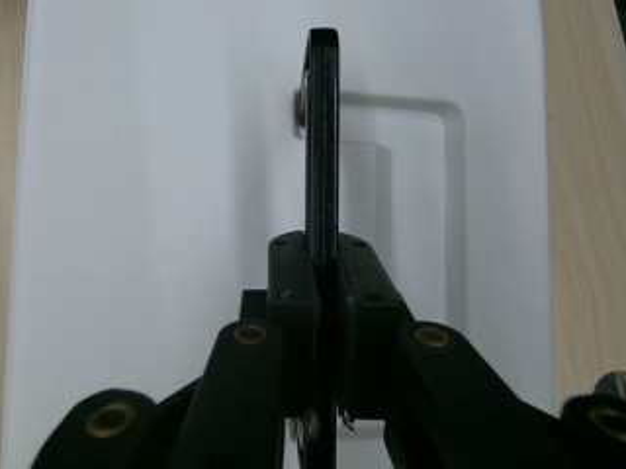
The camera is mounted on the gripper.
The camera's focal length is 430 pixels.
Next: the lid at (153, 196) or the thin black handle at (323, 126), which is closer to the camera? thin black handle
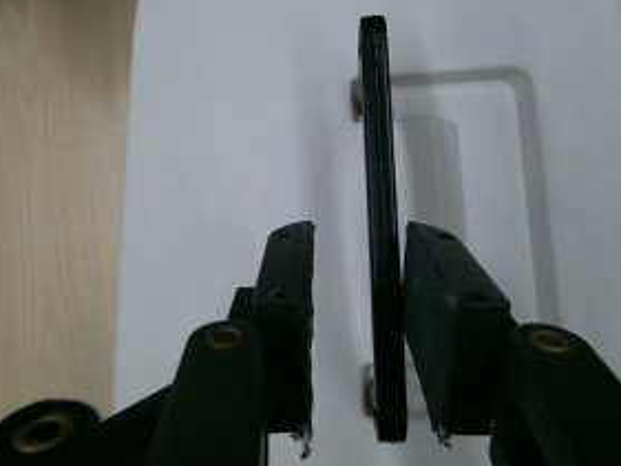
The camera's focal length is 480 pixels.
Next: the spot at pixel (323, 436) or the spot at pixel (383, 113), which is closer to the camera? spot at pixel (383, 113)
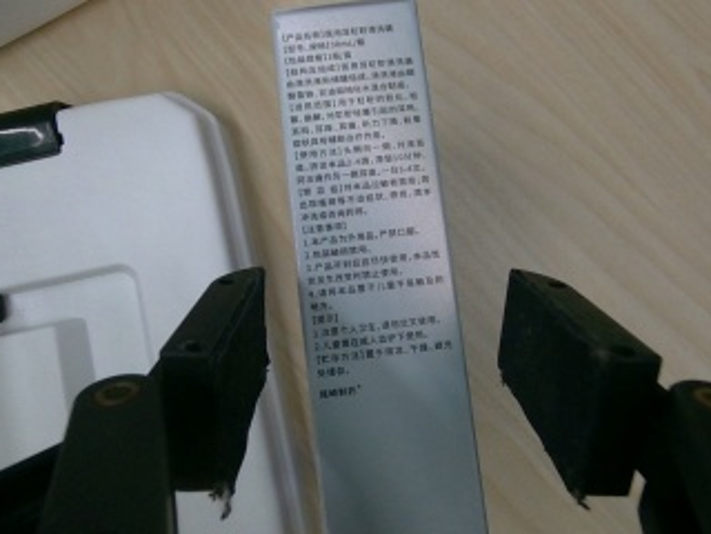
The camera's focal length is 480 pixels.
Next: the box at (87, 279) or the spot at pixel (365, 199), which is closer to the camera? spot at pixel (365, 199)
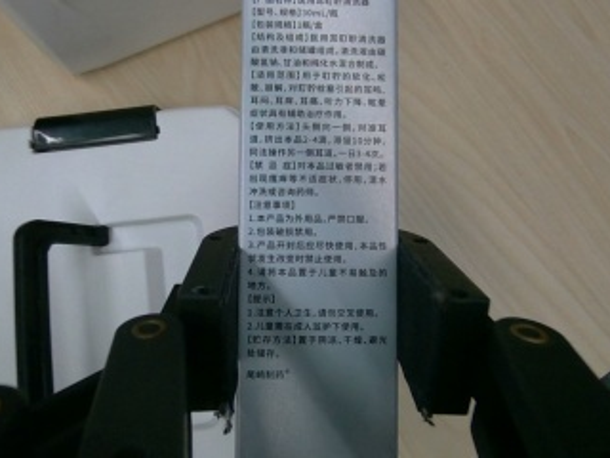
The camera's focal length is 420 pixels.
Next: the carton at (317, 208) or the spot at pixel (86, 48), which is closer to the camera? carton at (317, 208)
